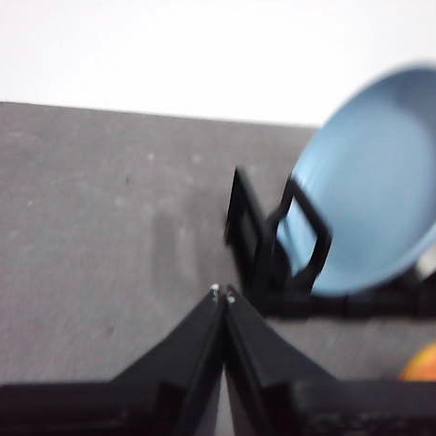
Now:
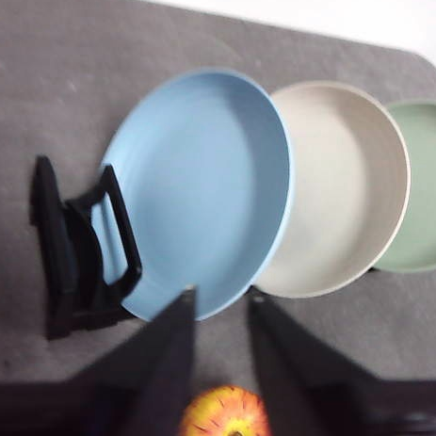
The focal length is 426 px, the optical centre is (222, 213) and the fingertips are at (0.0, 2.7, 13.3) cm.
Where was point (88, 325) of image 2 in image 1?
[282, 312]
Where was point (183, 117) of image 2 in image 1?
[361, 129]
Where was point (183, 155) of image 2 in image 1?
[362, 165]
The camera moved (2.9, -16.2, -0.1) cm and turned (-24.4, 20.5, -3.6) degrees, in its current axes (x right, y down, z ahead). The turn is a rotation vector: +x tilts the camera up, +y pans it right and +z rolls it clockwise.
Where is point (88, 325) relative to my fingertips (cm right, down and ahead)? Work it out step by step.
In image 1: (282, 312)
Lens distortion: small
Corrected for the turn = (282, 312) rotated by (24.4, -20.5, 3.6) degrees = (125, 125)
Shift in y = 125 − 325 = -200 px
Pixels from centre = 125 − 213 = -88 px
Depth = (focal length × move down − pixels from centre × move ahead) / shift = (426 × (-16.2) − (-88) × (-0.1)) / (-200) = (-6901.2 − 8.8) / (-200) = -6910 / (-200) = 34.5 cm
Right of the camera = (x − centre x) × depth / focal length = (88 − 222) × 34.5 / 426 = -10.9 cm
Down from the camera = (y − centre y) × depth / focal length = (325 − 213) × 34.5 / 426 = 9.1 cm
From the fingertips = (right, down, depth) − fingertips = (-10.9, 9.1, 34.5) − (0.0, 2.7, 13.3) = (-10.9, 6.4, 21.2) cm
Between the fingers? no
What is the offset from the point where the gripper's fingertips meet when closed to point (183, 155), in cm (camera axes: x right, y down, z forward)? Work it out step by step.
In image 1: (362, 165)
Lens distortion: small
Corrected for the turn = (362, 165) rotated by (24.4, -20.5, 3.6) degrees = (220, -29)
Shift in y = -29 − 155 = -184 px
Pixels from centre = -29 − 213 = -242 px
Depth = (focal length × move down − pixels from centre × move ahead) / shift = (426 × (-16.2) − (-242) × (-0.1)) / (-184) = (-6901.2 − 24.2) / (-184) = -6925.4 / (-184) = 37.6 cm
Right of the camera = (x − centre x) × depth / focal length = (183 − 222) × 37.6 / 426 = -3.4 cm
Down from the camera = (y − centre y) × depth / focal length = (155 − 213) × 37.6 / 426 = -5.1 cm
From the fingertips = (right, down, depth) − fingertips = (-3.4, -5.1, 37.6) − (0.0, 2.7, 13.3) = (-3.4, -7.8, 24.3) cm
Between the fingers? no
